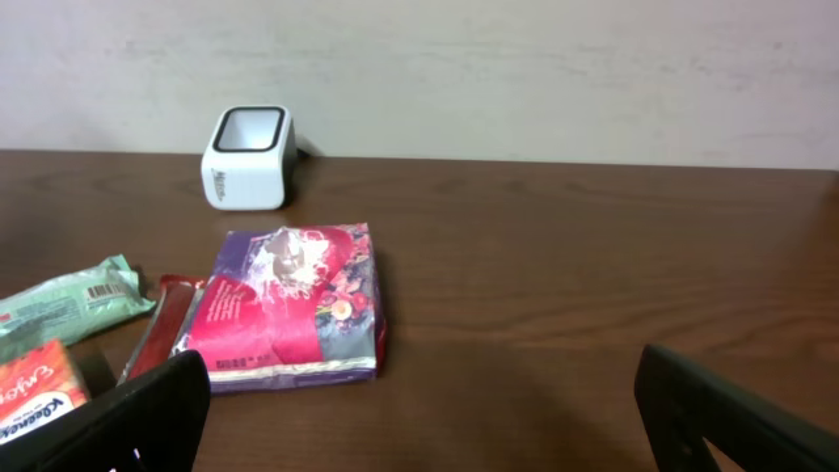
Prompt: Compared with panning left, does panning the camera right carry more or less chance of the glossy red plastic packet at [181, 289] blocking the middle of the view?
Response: Less.

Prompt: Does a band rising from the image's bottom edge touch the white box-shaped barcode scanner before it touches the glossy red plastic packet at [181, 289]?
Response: No.

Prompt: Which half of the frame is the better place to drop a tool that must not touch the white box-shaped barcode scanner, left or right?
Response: Right.

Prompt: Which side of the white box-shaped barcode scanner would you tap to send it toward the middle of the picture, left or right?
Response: Left.

